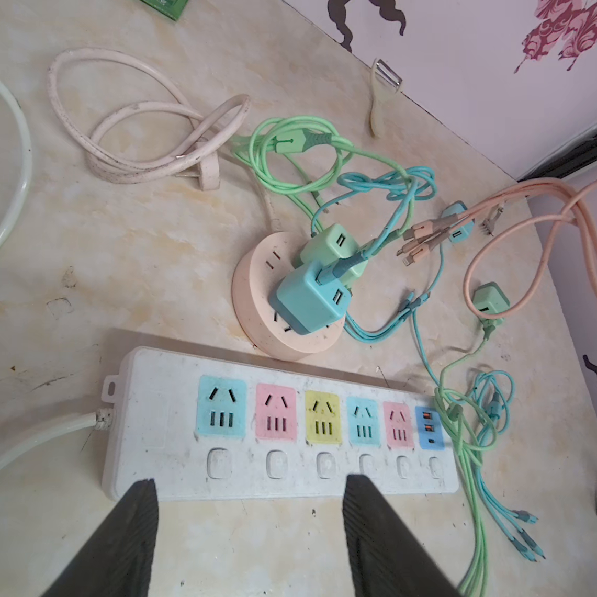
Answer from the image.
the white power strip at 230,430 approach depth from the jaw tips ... 0.10 m
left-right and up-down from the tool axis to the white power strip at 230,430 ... 0.01 m to the left, 0.08 m down
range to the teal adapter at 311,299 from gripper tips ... 0.16 m
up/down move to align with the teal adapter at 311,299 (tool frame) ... 0.02 m down
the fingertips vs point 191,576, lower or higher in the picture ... higher
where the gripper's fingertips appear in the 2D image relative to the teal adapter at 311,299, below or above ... below
